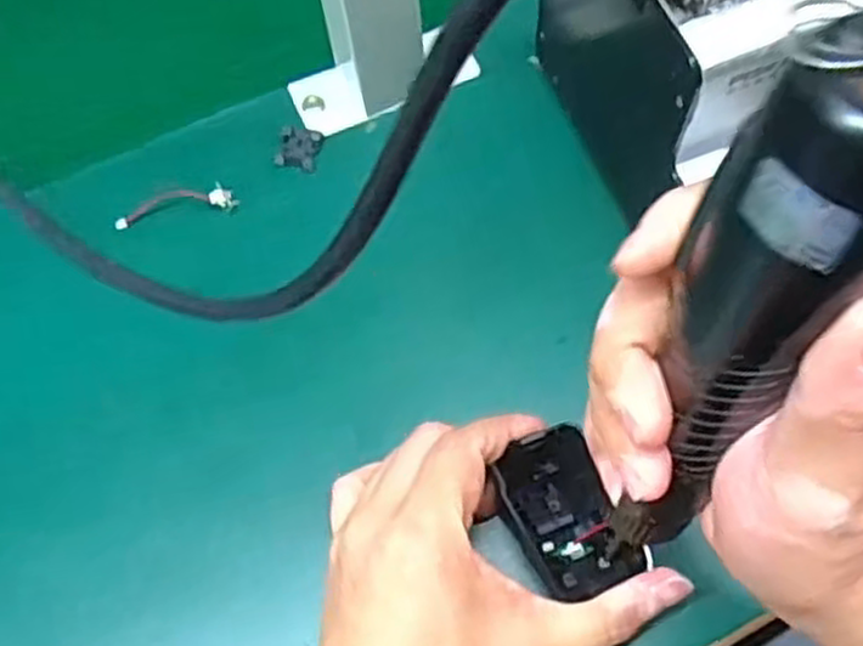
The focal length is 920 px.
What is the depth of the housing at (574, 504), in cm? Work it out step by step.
Edge pixels: (519, 438), (605, 590)
Physical size ≈ 7.1 cm
Size in pixels = √((605 − 519)² + (590 − 438)²) = 175 px
Depth = focal length × physical size / size in pixels = 920 × 7.1 / 175 = 37.3 cm
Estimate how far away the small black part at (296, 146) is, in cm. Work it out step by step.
Edge pixels: (279, 137), (321, 148)
Physical size ≈ 2.4 cm
Size in pixels = √((321 − 279)² + (148 − 137)²) = 43 px
Depth = focal length × physical size / size in pixels = 920 × 2.4 / 43 = 51.3 cm
